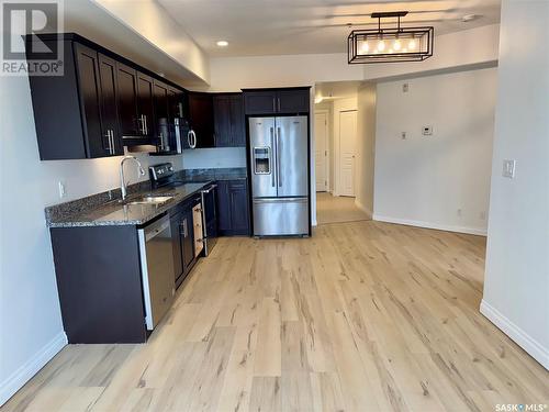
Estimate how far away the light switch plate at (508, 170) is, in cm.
251.0
